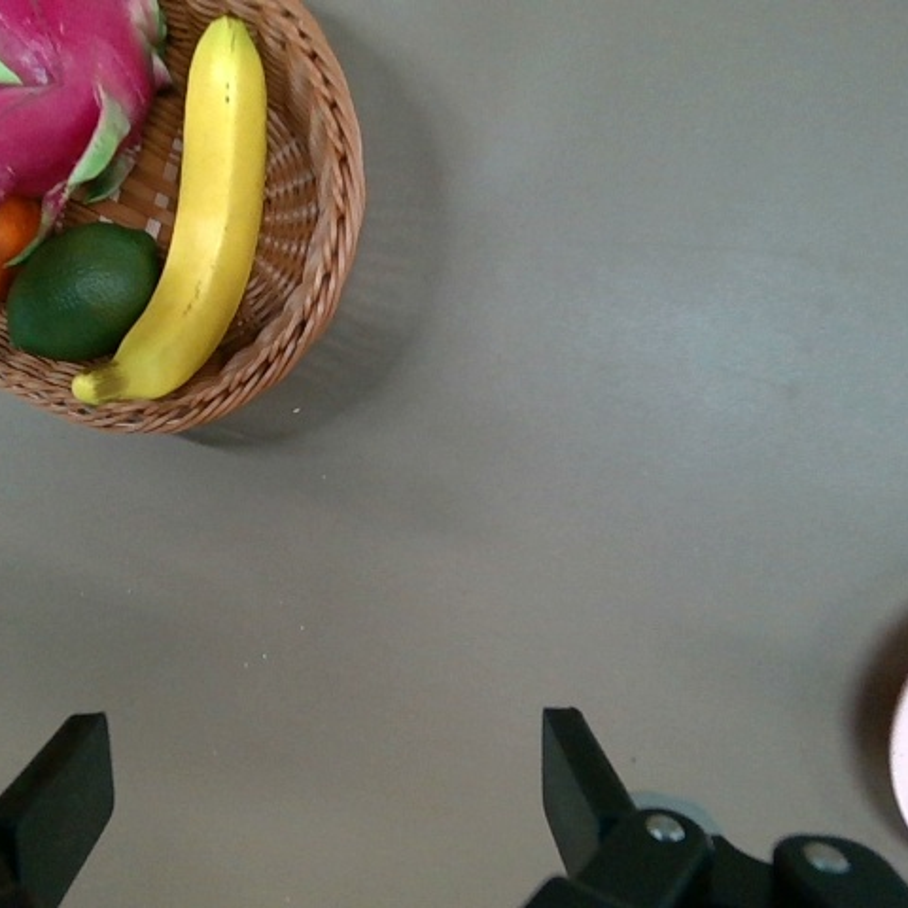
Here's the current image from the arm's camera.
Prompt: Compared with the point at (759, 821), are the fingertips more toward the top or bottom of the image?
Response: top

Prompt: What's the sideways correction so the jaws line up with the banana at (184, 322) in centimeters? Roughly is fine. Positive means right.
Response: -8

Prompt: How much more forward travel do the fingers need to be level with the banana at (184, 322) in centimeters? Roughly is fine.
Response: 22

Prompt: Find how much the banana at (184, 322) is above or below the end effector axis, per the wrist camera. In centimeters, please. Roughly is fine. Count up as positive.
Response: 10

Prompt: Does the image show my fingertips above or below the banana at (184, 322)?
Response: below

